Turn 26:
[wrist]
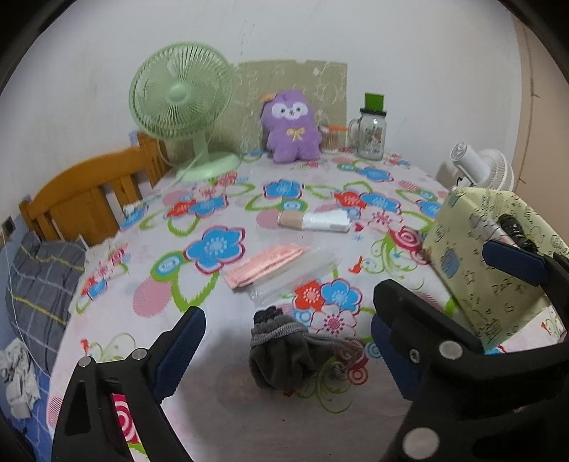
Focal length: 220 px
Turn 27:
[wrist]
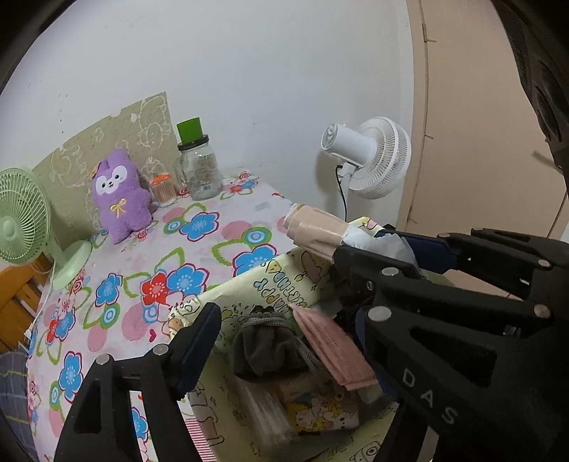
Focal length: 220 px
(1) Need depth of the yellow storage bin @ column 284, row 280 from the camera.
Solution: 178 mm
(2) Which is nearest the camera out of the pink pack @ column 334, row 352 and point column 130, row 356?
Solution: The pink pack @ column 334, row 352
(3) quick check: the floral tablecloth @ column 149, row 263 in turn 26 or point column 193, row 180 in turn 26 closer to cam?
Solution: The floral tablecloth @ column 149, row 263 in turn 26
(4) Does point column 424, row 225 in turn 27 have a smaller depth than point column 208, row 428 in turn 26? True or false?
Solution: False
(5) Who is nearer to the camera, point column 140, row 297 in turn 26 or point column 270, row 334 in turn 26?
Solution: Point column 270, row 334 in turn 26
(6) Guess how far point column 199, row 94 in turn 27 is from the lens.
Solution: 436 mm
